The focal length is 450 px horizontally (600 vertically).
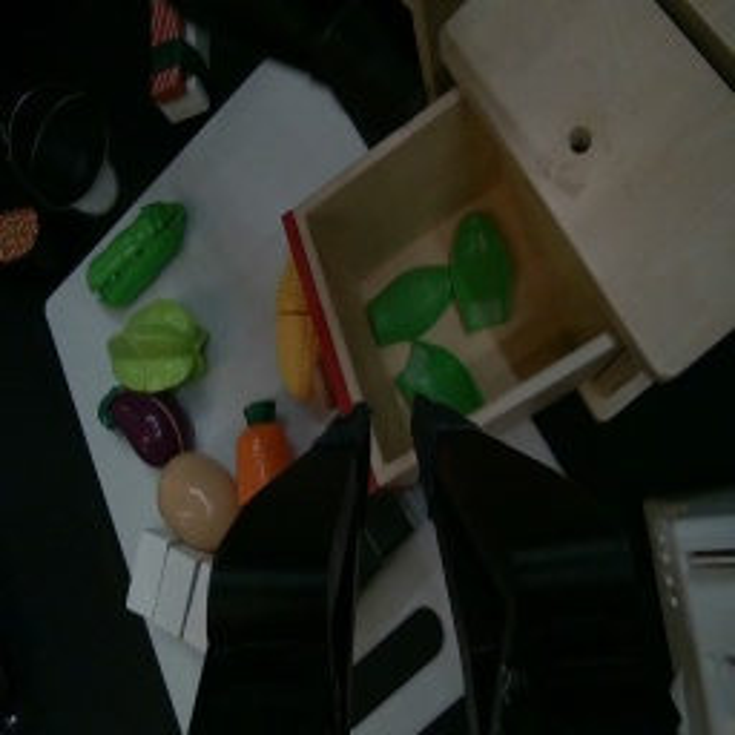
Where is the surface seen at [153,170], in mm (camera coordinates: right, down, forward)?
(-189, -127, 391)

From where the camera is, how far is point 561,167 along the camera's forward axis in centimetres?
18.5

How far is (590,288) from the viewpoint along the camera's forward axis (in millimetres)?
187

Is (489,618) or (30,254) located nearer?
(489,618)

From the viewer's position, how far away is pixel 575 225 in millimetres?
180

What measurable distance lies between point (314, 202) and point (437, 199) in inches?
3.40

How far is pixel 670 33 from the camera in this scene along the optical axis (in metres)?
0.182

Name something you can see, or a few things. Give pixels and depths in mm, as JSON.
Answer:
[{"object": "white cutting board", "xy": [248, 173], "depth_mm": 363}, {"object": "wooden box", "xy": [618, 144], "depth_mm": 180}]

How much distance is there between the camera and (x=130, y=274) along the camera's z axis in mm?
345

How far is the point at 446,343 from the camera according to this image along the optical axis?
290 mm

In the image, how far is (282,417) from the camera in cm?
31.9

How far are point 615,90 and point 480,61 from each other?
0.058m

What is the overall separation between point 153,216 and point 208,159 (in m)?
0.062

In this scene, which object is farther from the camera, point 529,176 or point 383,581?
point 383,581

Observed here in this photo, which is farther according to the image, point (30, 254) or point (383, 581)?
point (30, 254)

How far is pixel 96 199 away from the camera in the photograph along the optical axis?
0.384m

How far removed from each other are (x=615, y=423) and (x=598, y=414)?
0.012m

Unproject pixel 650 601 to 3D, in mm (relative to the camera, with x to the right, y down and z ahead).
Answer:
(155, 98, 246)
